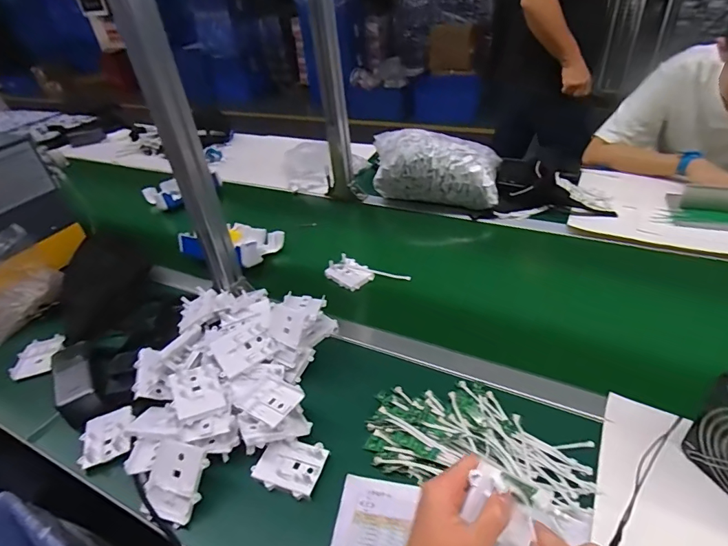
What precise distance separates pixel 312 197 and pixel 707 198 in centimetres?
87.5

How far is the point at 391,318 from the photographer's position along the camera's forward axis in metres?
1.12

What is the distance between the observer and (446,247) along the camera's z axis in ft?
3.43

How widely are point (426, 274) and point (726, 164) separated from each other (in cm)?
78.8

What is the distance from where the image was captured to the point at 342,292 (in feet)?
3.48

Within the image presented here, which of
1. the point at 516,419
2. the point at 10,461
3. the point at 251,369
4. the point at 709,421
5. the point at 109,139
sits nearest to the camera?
the point at 709,421

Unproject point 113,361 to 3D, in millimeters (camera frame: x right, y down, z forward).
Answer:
(-374, 132, 644)

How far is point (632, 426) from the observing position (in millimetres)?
535

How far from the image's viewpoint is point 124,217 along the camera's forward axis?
3.339 feet

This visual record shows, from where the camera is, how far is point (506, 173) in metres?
1.08

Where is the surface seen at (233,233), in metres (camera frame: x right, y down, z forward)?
(-0.283, -0.086, 0.937)

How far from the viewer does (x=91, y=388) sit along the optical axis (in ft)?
1.97

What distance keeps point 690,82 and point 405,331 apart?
897 mm

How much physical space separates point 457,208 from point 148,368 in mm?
700

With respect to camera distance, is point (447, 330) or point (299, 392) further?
point (447, 330)

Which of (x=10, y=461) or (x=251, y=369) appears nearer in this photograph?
(x=251, y=369)

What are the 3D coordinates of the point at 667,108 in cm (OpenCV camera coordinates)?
(74.1, -40.3, 105.5)

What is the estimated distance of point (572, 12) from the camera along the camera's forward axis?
1.42 metres

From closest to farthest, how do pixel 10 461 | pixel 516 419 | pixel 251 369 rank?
pixel 516 419
pixel 251 369
pixel 10 461

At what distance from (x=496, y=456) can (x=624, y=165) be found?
87.4cm

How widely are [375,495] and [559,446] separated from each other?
23.3cm

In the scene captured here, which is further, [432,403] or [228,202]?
[228,202]

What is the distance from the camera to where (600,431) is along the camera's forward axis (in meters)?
0.54
